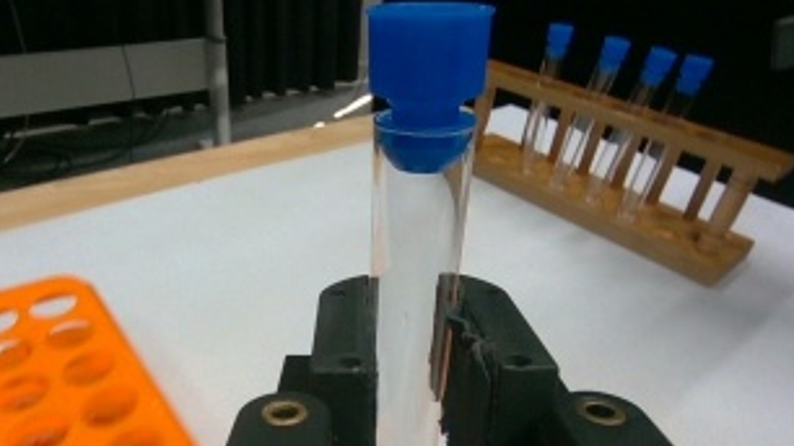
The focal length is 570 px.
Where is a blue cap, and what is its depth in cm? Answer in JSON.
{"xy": [662, 58], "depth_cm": 35.9}
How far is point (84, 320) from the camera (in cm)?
22.7
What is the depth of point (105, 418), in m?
0.189
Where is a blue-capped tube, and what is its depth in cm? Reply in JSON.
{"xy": [616, 45], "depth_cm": 37.8}
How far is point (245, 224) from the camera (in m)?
0.389
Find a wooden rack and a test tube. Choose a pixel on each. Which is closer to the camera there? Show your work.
Wooden rack: pixel (688, 242), depth ≈ 39.2 cm
Test tube: pixel (429, 37), depth ≈ 6.0 cm
Comparison: 6.0 < 39.2
Closer: test tube
